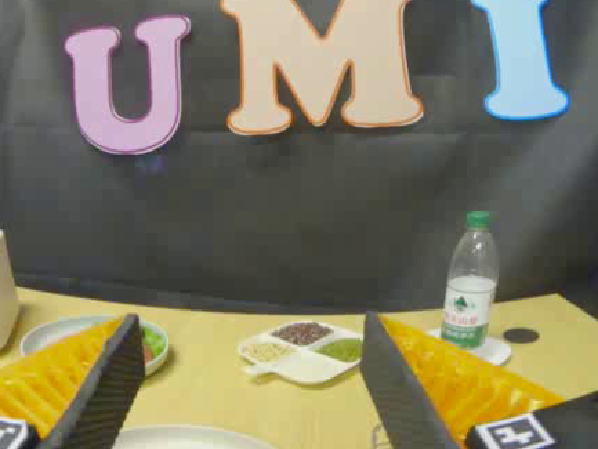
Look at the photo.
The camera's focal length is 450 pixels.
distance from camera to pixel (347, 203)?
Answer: Approximately 79.6 centimetres.
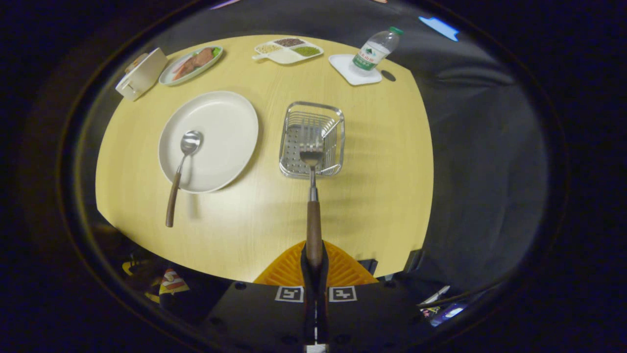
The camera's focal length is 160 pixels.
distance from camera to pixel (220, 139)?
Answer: Approximately 24.5 centimetres.
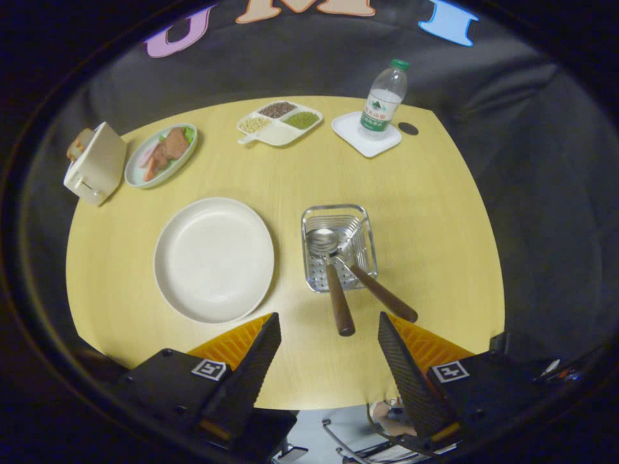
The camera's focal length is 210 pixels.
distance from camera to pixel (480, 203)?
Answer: Approximately 36.8 centimetres.
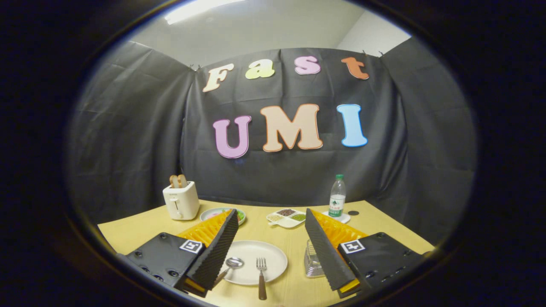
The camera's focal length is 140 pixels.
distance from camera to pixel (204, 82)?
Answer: Approximately 89.9 centimetres.
